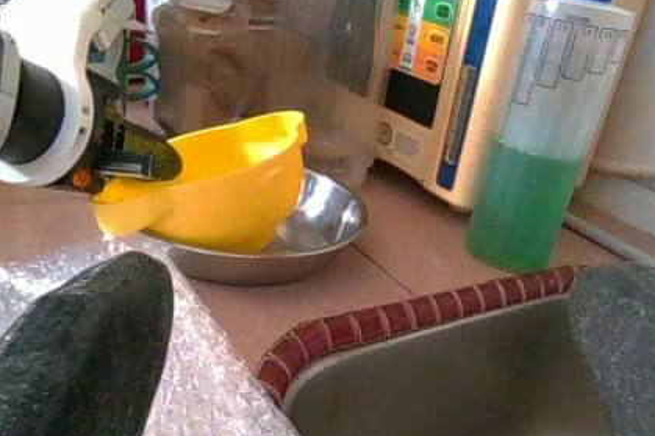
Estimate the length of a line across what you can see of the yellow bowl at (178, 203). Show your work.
Actual span: about 11.5 cm
Edge pixels: (99, 223), (304, 172)
Span in pixels = sqrt((304 - 99)^2 + (223 - 172)^2) = 211 px
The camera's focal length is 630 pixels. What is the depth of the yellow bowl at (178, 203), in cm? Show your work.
Distance = focal length * actual span / span in pixels = 630 * 11.5 / 211 = 34.3 cm
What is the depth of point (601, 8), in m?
0.353
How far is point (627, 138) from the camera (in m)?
0.526
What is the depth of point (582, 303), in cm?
9.8
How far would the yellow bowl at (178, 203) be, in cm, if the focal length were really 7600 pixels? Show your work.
Distance = focal length * actual span / span in pixels = 7600 * 11.5 / 211 = 414.2 cm
